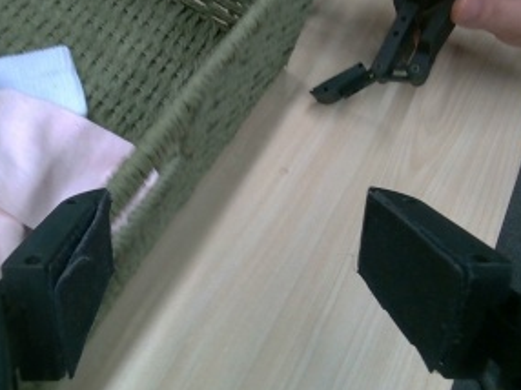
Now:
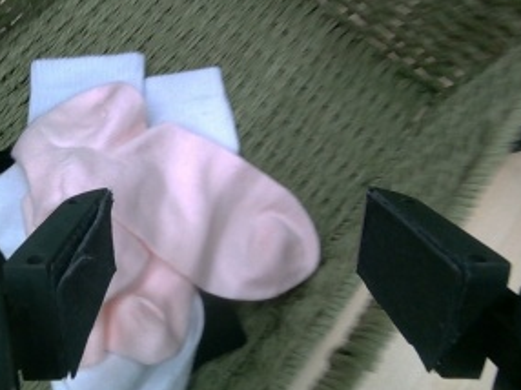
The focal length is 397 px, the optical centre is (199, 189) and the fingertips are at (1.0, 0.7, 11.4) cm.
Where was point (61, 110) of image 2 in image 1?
out of view
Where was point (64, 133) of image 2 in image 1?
out of view
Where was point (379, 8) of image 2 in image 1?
out of view
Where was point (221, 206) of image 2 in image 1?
[62, 160]
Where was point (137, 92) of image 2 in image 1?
out of view
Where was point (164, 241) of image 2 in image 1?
out of view
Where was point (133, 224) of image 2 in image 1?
out of view
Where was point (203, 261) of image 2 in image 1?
[34, 205]
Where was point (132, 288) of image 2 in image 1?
out of view
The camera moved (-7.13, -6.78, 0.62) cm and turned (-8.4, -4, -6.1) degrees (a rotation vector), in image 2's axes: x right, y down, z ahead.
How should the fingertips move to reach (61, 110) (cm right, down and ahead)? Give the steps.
Match in image 1: out of view, so can't triangulate
Estimated depth ≈ 21.5 cm
Right of the camera = (x − centre x) × depth ÷ focal length = (61 − 199) × 21.5 ÷ 397 = -7.5 cm
Down from the camera = (y − centre y) × depth ÷ focal length = (110 − 189) × 21.5 ÷ 397 = -4.3 cm
From the fingertips = (right, down, depth) − fingertips = (-7.5, -4.3, 21.5) − (1.0, 0.7, 11.4) = (-8.5, -5.0, 10.1) cm
Between the fingers? no
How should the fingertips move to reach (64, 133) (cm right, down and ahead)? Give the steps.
Match in image 1: out of view, so can't triangulate
Estimated depth ≈ 20.4 cm
Right of the camera = (x − centre x) × depth ÷ focal length = (64 − 199) × 20.4 ÷ 397 = -6.9 cm
Down from the camera = (y − centre y) × depth ÷ focal length = (133 − 189) × 20.4 ÷ 397 = -2.9 cm
From the fingertips = (right, down, depth) − fingertips = (-6.9, -2.9, 20.4) − (1.0, 0.7, 11.4) = (-7.9, -3.6, 9.0) cm
Between the fingers? no
